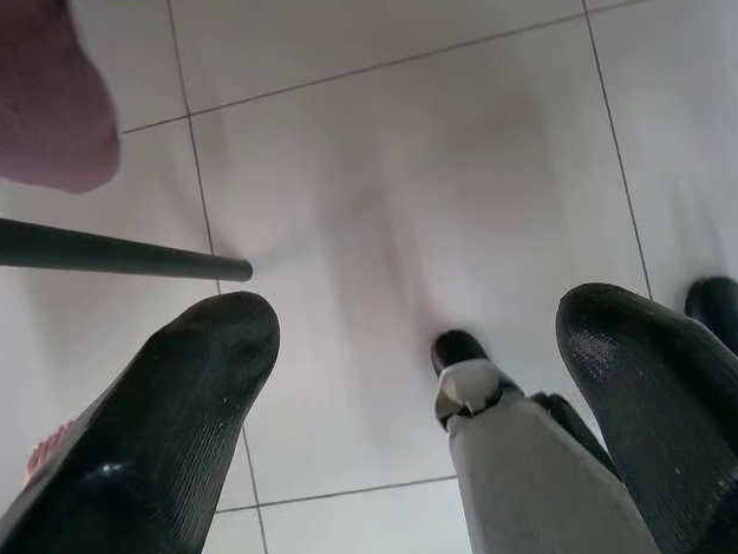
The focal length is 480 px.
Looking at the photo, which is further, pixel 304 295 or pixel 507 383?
pixel 304 295

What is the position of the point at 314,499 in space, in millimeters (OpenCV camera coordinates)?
(-77, 317, 686)

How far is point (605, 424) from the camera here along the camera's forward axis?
0.278 ft

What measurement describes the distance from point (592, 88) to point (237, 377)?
69.6 cm

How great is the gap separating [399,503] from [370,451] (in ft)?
0.269

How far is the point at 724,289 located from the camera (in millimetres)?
597

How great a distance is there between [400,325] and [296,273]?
16.8cm

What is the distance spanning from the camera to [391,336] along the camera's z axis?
2.218 feet

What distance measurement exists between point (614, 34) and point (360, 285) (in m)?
0.482

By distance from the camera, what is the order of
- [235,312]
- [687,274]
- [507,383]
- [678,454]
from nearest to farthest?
[678,454], [235,312], [507,383], [687,274]

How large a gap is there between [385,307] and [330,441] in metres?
0.206

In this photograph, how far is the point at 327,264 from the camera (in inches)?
27.27

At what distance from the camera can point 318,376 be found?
69.0 cm

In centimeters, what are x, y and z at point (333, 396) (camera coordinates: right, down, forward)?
(-5.0, 17.0, 68.5)

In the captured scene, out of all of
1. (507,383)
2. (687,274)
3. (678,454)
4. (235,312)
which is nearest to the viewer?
(678,454)

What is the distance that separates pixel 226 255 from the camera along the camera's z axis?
71.6 centimetres

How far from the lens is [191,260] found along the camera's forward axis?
0.548 meters

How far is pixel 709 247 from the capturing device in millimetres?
613

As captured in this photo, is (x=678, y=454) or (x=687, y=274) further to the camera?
(x=687, y=274)

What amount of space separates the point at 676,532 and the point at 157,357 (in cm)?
7.8

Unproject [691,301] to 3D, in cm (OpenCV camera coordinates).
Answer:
(41.8, 3.2, 61.0)

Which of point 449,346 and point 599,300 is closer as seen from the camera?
point 599,300

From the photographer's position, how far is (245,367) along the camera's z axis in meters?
0.087
